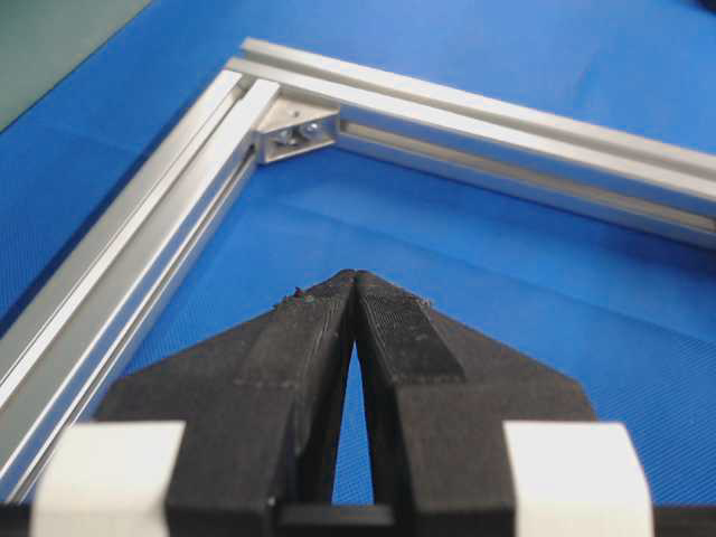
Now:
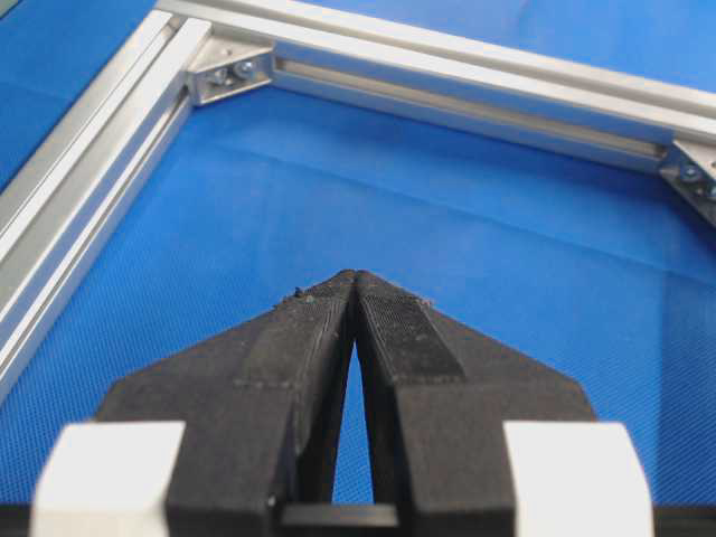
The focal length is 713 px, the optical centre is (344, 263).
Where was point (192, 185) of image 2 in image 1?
[255, 240]
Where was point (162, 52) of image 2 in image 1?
[232, 111]
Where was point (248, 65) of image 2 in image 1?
[314, 126]
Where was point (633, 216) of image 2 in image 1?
[689, 291]
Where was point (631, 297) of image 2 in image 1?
[687, 373]
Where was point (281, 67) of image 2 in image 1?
[344, 129]
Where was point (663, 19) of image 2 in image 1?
out of view
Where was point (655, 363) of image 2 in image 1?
out of view
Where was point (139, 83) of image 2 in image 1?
[210, 141]
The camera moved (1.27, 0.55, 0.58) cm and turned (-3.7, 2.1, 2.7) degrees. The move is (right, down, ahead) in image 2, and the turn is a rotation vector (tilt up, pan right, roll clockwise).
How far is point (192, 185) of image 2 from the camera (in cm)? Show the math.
Same point in image 1: (255, 240)
Lens distortion: small
Without the rotation = (255, 240) rotated by (3.7, -2.1, -2.7) degrees = (226, 198)
Shift in x = 226 - 192 = 34 px
Pixels from centre = 226 - 344 = -118 px
Depth = (focal length * move right - pixels from centre * move ahead) / shift = (713 * 1.27 - (-118) * 0.58) / 34 = (905.51 - (-68.44)) / 34 = 973.95 / 34 = 28.6 cm
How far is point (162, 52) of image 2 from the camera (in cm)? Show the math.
Same point in image 1: (232, 111)
Lens distortion: small
Without the rotation = (232, 111) rotated by (3.7, -2.1, -2.7) degrees = (195, 67)
Shift in x = 195 - 162 = 33 px
Pixels from centre = 195 - 344 = -149 px
Depth = (focal length * move right - pixels from centre * move ahead) / shift = (713 * 1.27 - (-149) * 0.58) / 33 = (905.51 - (-86.42)) / 33 = 991.93 / 33 = 30.1 cm
